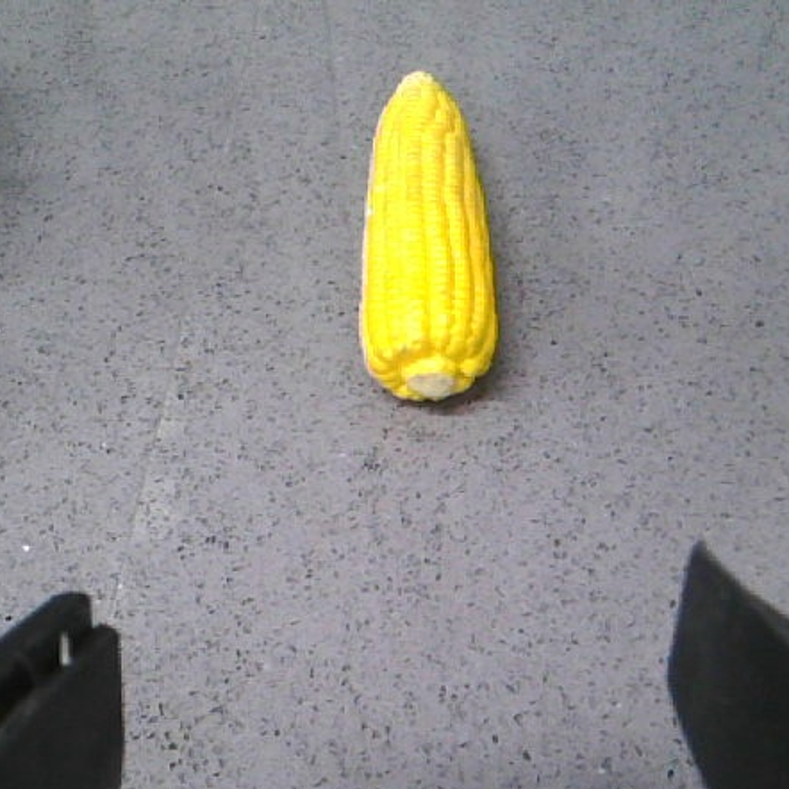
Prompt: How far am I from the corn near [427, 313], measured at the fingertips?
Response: 207 millimeters

